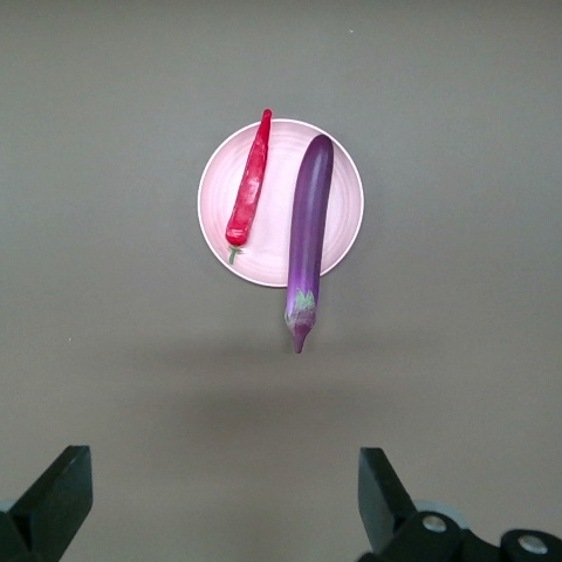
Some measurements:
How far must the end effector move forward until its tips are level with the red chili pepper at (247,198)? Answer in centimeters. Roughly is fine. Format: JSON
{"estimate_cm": 39}

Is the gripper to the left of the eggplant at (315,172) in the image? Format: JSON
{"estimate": true}

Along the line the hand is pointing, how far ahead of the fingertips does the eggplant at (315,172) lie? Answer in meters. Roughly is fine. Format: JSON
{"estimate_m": 0.36}

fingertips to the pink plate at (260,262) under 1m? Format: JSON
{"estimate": true}

